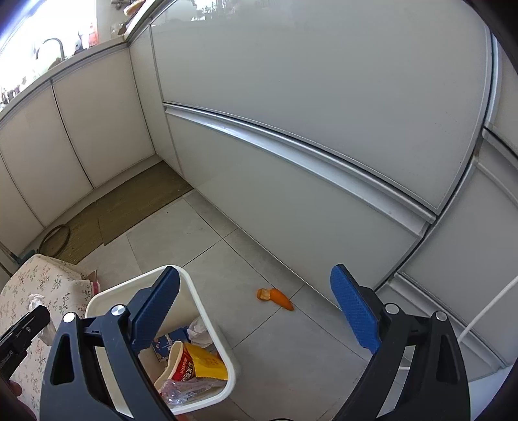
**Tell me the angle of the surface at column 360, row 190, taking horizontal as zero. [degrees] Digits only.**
69

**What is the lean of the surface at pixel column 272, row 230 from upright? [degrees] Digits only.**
1

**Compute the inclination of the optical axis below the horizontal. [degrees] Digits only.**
46

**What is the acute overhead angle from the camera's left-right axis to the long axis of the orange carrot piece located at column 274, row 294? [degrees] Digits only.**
24

